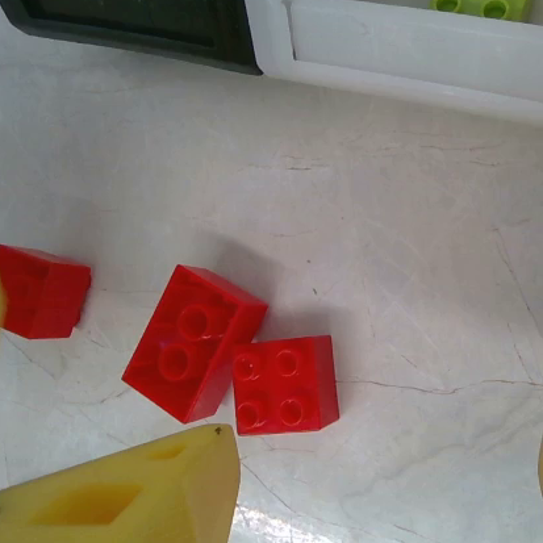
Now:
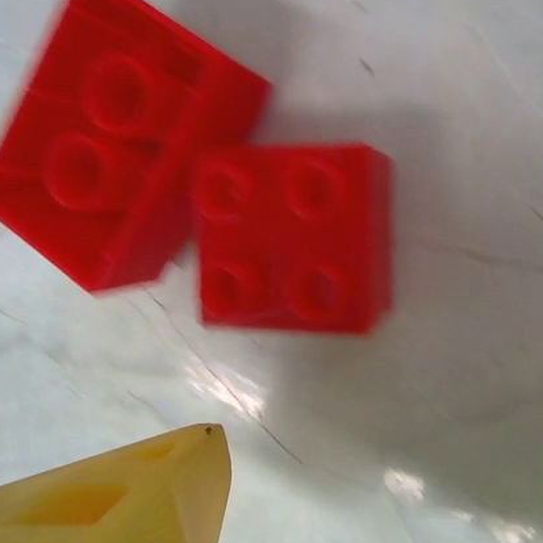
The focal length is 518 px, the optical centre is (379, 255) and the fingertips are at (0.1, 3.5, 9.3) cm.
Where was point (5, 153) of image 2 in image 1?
[138, 355]
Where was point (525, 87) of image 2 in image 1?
[392, 296]
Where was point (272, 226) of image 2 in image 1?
[270, 381]
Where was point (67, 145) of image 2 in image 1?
[170, 349]
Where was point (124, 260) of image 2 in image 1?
[200, 405]
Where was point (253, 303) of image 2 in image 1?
[262, 420]
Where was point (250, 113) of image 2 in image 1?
[259, 321]
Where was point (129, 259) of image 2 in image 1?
[202, 404]
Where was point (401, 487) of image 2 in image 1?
[355, 522]
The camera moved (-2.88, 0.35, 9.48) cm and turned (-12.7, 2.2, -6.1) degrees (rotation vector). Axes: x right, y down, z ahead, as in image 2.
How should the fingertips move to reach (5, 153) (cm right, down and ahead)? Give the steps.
In image 1: (138, 355)
Lens distortion: small
Corrected for the turn = (138, 355) rotated by (12.7, -2.2, 6.1) degrees = (113, 213)
Parallax in x = 113 − 5 = 108 px
Pixels from centre = 113 − 379 = -266 px
Depth = (focal length × move right − pixels from centre × move ahead) / parallax = (518 × (-2.88) − (-266) × 9.48) / 108 = (-1491.84 − (-2521.68)) / 108 = 1029.84 / 108 = 9.5 cm
Right of the camera = (x − centre x) × depth / focal length = (5 − 379) × 9.5 / 518 = -6.9 cm
Down from the camera = (y − centre y) × depth / focal length = (153 − 255) × 9.5 / 518 = -1.9 cm
From the fingertips = (right, down, depth) − fingertips = (-6.9, -1.9, 9.5) − (0.1, 3.5, 9.3) = (-7.0, -5.4, 0.2) cm
Between the fingers? no
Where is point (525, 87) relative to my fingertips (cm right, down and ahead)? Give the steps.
In image 1: (392, 296)
Lens distortion: small
Corrected for the turn = (392, 296) rotated by (12.7, -2.2, 6.1) degrees = (374, 181)
Parallax in x = 374 − 525 = -151 px
Pixels from centre = 374 − 379 = -5 px
Depth = (focal length × move right − pixels from centre × move ahead) / parallax = (518 × (-2.88) − (-5) × 9.48) / (-151) = (-1491.84 − (-47.4)) / (-151) = -1444.44 / (-151) = 9.6 cm
Right of the camera = (x − centre x) × depth / focal length = (525 − 379) × 9.6 / 518 = 2.7 cm
Down from the camera = (y − centre y) × depth / focal length = (87 − 255) × 9.6 / 518 = -3.1 cm
From the fingertips = (right, down, depth) − fingertips = (2.7, -3.1, 9.6) − (0.1, 3.5, 9.3) = (2.6, -6.6, 0.3) cm
Between the fingers? no
